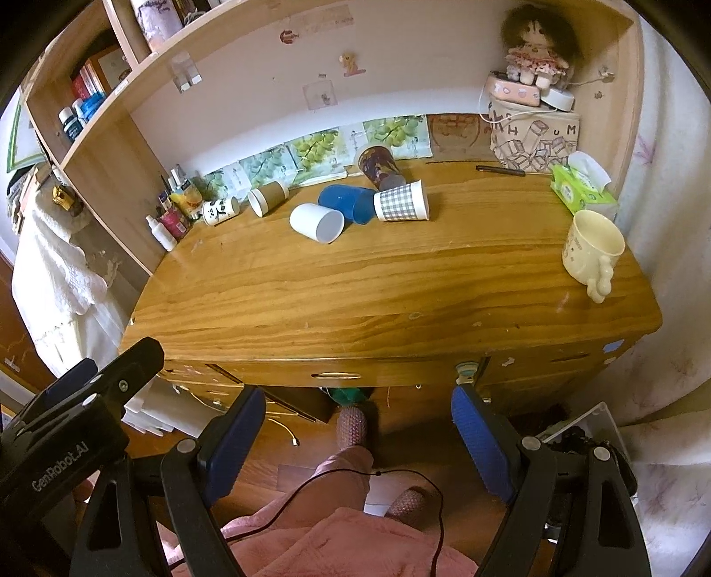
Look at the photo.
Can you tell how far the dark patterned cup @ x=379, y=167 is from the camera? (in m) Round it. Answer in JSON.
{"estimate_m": 0.48}
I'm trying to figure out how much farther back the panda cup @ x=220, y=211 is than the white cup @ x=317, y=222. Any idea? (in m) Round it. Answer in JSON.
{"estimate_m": 0.16}
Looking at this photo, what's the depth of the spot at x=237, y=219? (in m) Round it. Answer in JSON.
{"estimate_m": 0.63}
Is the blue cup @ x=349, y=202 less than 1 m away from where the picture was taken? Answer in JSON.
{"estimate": true}
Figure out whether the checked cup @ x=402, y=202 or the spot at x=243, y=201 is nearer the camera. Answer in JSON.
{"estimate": "checked cup @ x=402, y=202"}
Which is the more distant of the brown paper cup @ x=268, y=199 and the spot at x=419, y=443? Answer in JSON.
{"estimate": "spot at x=419, y=443"}
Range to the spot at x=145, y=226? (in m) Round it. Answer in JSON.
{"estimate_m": 0.59}
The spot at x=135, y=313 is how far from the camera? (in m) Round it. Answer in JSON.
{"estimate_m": 0.56}
